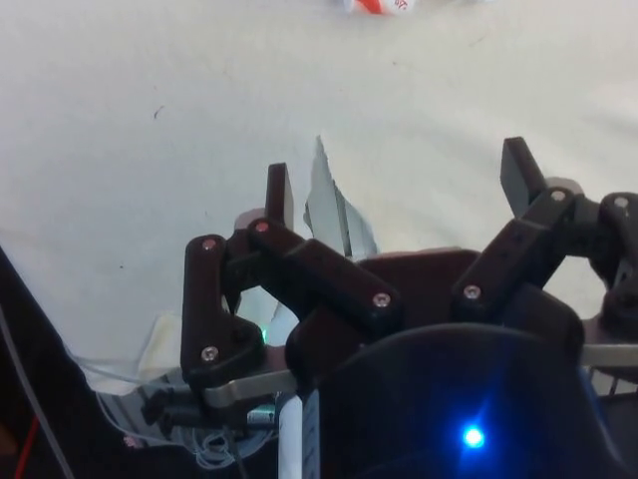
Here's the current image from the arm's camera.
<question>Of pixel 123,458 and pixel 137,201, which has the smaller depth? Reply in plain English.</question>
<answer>That would be pixel 137,201.</answer>
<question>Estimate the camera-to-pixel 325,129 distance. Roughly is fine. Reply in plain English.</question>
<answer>The depth is 596 millimetres.</answer>
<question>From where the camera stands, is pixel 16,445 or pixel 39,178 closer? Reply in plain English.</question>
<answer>Pixel 39,178 is closer to the camera.</answer>
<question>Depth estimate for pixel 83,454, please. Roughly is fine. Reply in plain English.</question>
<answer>It's about 1060 millimetres away.</answer>
